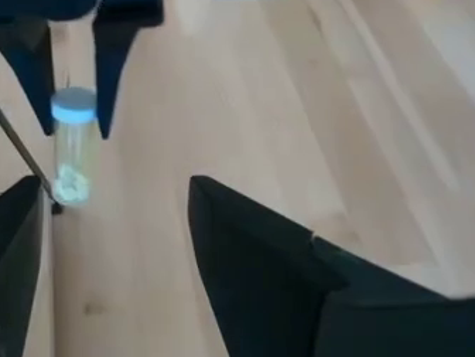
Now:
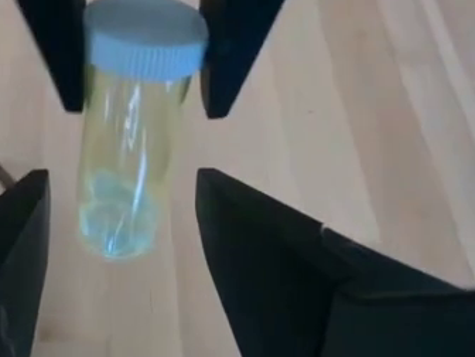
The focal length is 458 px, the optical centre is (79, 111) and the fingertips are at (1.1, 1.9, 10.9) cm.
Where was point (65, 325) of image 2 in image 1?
[105, 299]
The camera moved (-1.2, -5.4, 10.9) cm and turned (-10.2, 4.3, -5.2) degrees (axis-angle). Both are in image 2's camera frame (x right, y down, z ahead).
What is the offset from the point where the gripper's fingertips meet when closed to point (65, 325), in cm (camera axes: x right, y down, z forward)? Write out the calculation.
In image 1: (105, 299)
Lens distortion: small
Corrected for the turn = (105, 299) rotated by (10.2, -4.3, 5.2) degrees = (57, 209)
Parallax in y = 209 - 325 = -116 px
Pixels from centre = 209 - 111 = 98 px
Depth = (focal length * move down - pixels from centre * move ahead) / parallax = (458 * (-5.4) - 98 * 10.9) / (-116) = (-2473.2 - 1068.2) / (-116) = -3541.4 / (-116) = 30.5 cm
Right of the camera = (x - centre x) * depth / focal length = (65 - 79) * 30.5 / 458 = -0.9 cm
Down from the camera = (y - centre y) * depth / focal length = (325 - 111) * 30.5 / 458 = 14.3 cm
Offset = (right, down, depth) - fingertips = (-0.9, 14.3, 30.5) - (1.1, 1.9, 10.9) = (-2.0, 12.4, 19.6) cm
Would the fingertips close on that exact spot? no
